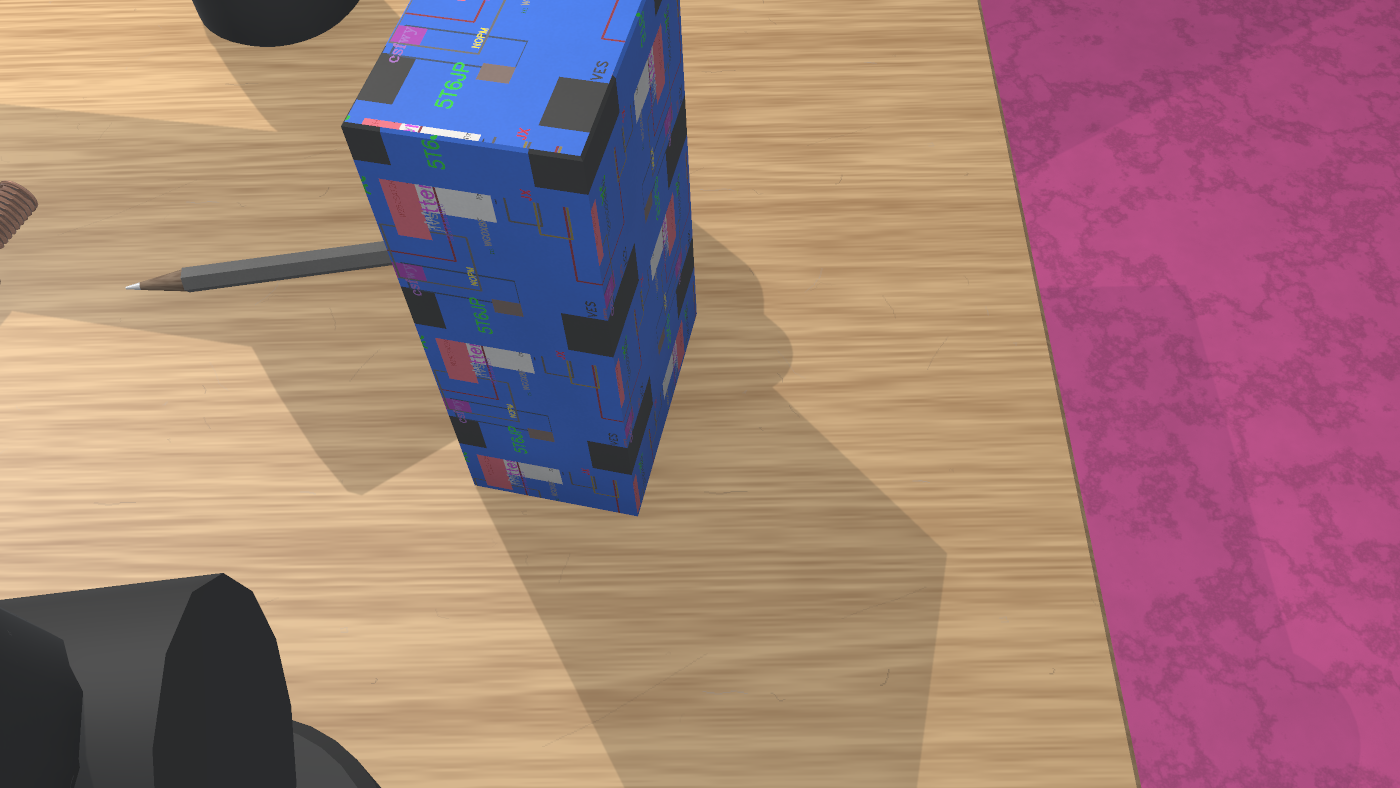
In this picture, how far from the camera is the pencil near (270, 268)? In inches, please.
18.3
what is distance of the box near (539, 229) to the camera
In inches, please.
11.6
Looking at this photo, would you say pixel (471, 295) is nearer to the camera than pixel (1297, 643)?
Yes.
